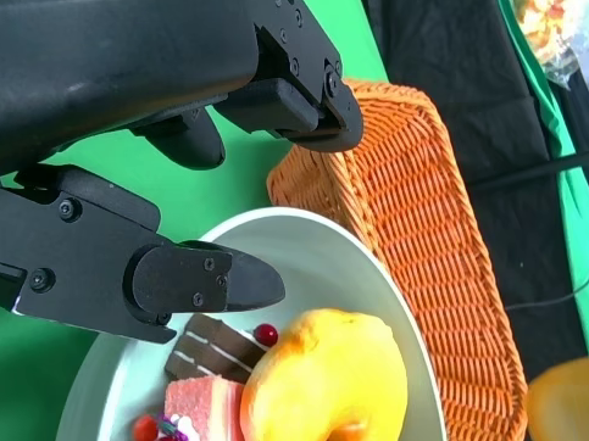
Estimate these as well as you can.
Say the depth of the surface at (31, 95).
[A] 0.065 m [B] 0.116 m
[A]

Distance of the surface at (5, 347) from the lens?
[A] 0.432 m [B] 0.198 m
[B]

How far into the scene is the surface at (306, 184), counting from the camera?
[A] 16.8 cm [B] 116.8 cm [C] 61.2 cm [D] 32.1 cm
[D]

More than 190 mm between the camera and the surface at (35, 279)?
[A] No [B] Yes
[A]

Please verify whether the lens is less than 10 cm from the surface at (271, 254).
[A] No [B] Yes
[A]

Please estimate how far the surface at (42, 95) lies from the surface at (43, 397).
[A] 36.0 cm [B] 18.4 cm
[B]

